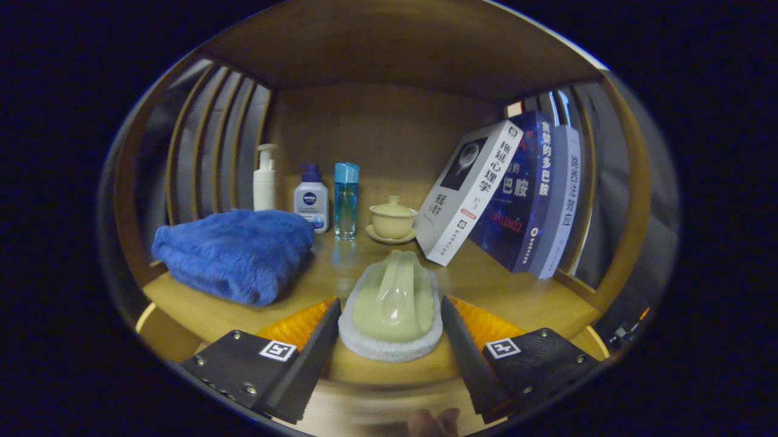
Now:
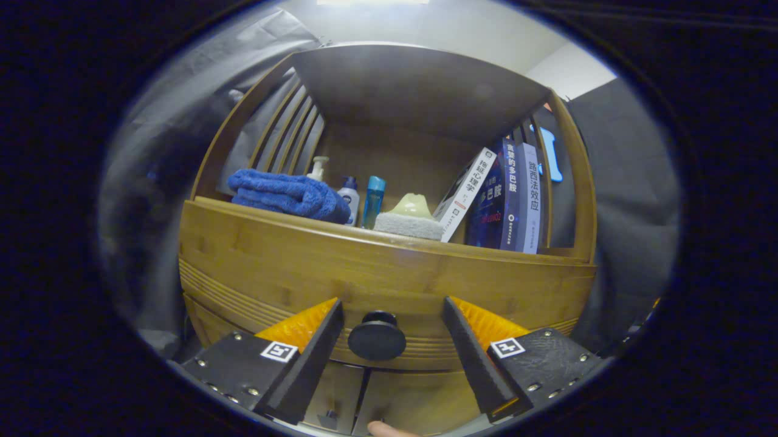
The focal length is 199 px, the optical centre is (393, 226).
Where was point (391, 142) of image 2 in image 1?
[365, 102]
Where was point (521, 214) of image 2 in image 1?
[547, 227]
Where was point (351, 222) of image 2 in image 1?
[322, 229]
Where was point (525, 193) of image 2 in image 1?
[559, 201]
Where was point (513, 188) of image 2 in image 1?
[544, 190]
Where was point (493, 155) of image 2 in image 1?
[520, 133]
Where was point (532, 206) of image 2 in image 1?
[565, 221]
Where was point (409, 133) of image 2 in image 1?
[390, 87]
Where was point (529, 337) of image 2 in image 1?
on the gripper
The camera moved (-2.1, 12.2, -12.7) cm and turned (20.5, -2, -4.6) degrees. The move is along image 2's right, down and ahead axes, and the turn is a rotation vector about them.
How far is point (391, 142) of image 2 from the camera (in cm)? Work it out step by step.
Match in image 1: (365, 102)
Lens distortion: too large to triangulate
Estimated depth ≈ 55.0 cm
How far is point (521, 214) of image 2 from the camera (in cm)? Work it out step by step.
Match in image 1: (547, 227)
Lens distortion: too large to triangulate
Estimated depth ≈ 32.1 cm
